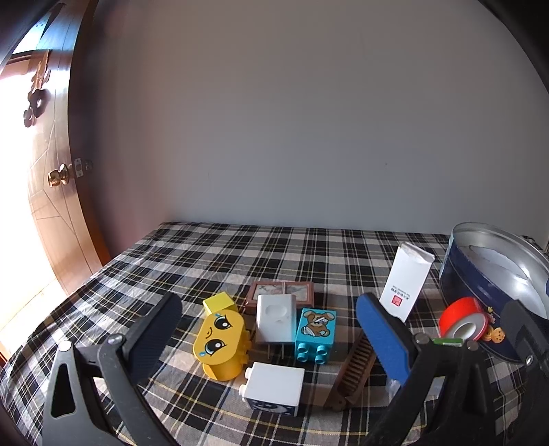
**What's the distance to point 440,213 from the camera position? Measure in cm. No need to be exact. Answer in a sentence.**
The distance from the camera to point 440,213 is 33 cm.

**Could you check which is nearer to the camera, point 240,227 or point 318,257? Answer in a sentence.**
Of point 240,227 and point 318,257, the one in front from the camera's view is point 318,257.

**Which lies at a shorter distance from the camera: point 218,307 or point 214,73? Answer in a sentence.**
Between point 214,73 and point 218,307, the nearer to the camera turns out to be point 218,307.

